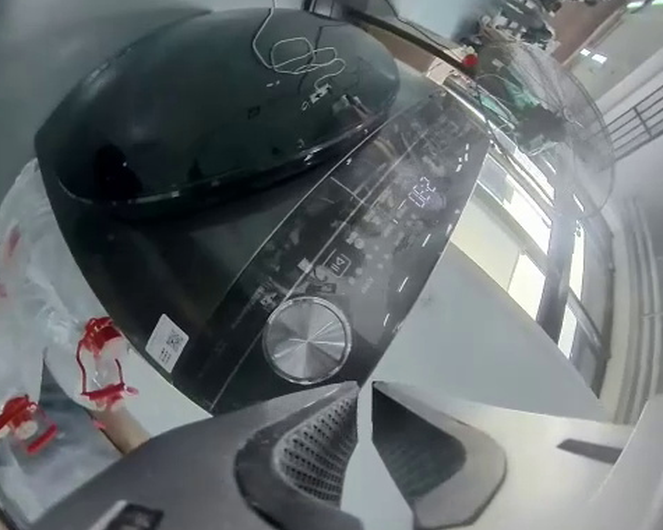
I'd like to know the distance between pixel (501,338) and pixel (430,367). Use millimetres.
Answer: 520
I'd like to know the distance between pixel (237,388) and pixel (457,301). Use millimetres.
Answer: 1107
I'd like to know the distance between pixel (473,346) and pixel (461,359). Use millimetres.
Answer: 107
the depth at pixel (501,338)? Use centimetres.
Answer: 93.2
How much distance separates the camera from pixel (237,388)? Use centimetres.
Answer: 14.0
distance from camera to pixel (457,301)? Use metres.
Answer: 0.967
